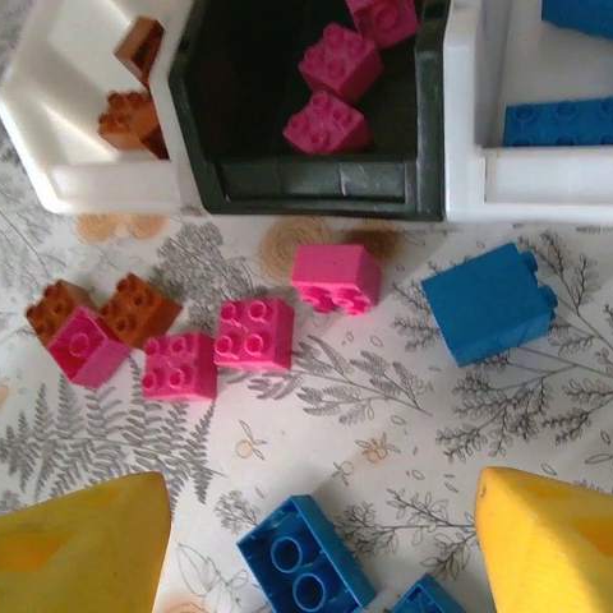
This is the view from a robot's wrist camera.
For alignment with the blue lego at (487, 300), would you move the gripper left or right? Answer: right
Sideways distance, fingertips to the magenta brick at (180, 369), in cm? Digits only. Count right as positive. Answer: -6.5
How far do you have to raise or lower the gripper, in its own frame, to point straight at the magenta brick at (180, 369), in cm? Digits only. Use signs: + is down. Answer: 5.6
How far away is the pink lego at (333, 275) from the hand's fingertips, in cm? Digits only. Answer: 13.0
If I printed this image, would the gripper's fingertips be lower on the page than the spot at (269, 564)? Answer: no
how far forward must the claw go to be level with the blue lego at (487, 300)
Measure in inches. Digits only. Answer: 3.9
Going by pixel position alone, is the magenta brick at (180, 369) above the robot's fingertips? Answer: yes
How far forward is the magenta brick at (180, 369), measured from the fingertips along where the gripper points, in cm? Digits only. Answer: 13.4
